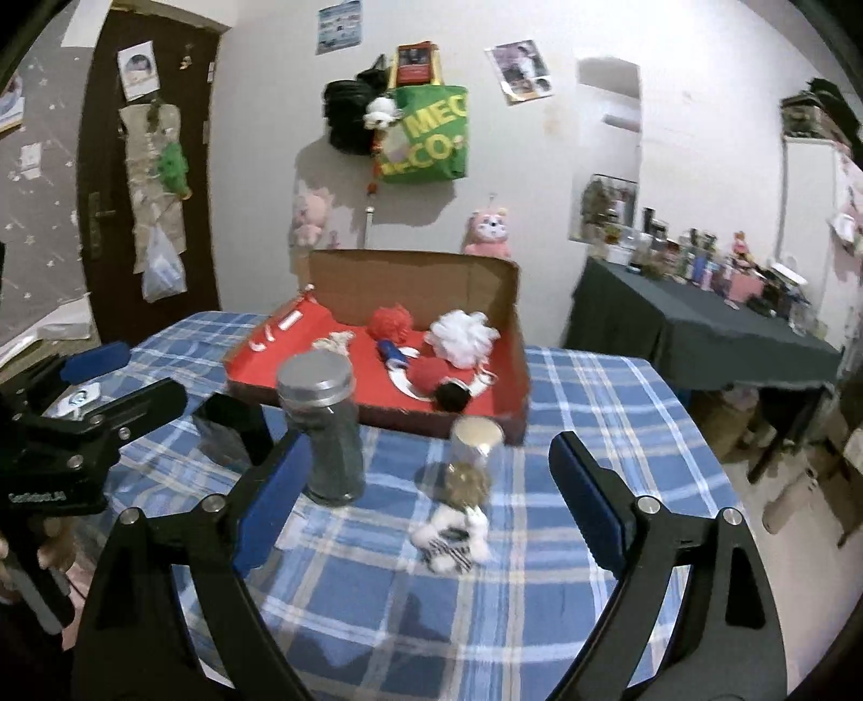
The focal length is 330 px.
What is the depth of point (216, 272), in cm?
155.9
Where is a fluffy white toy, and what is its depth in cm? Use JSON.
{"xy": [459, 337], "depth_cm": 46.9}
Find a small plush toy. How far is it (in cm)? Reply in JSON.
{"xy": [486, 227], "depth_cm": 120.2}
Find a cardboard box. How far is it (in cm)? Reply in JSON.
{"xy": [355, 283], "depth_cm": 56.2}
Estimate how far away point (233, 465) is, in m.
0.27
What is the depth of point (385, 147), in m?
1.04
